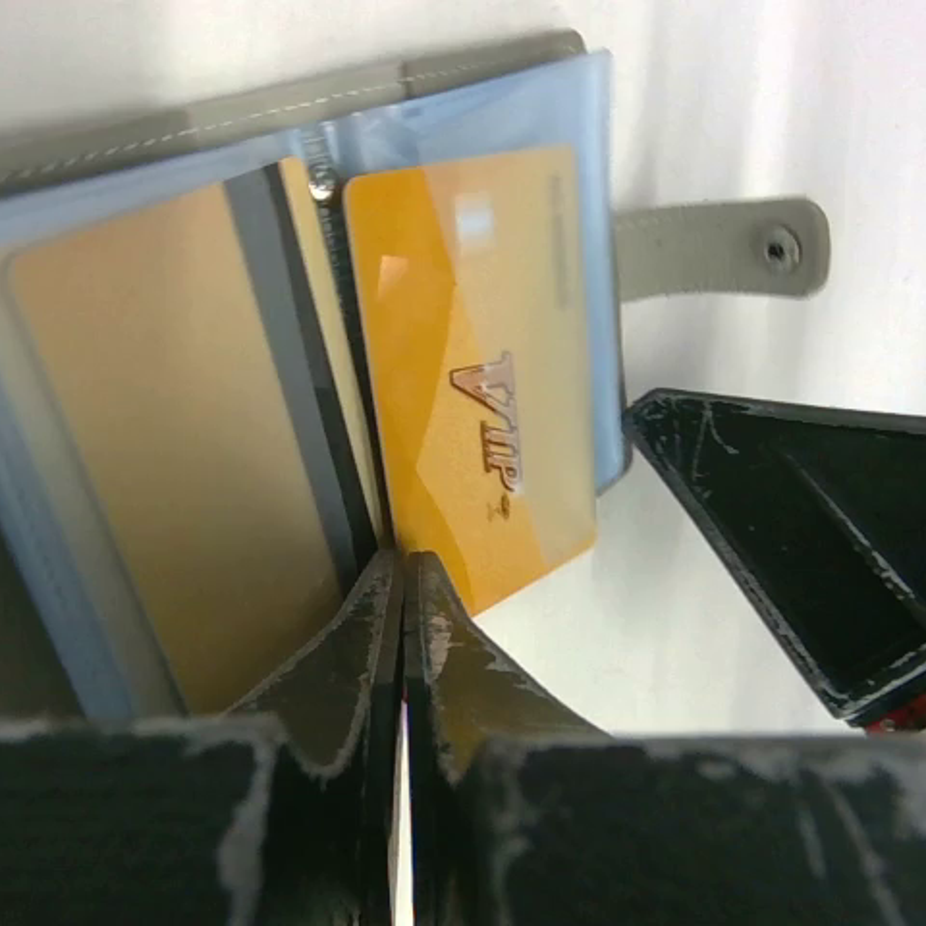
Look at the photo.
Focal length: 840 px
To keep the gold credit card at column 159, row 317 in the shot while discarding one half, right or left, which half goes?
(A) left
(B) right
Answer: B
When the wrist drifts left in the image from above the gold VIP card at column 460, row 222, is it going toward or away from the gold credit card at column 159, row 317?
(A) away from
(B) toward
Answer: B
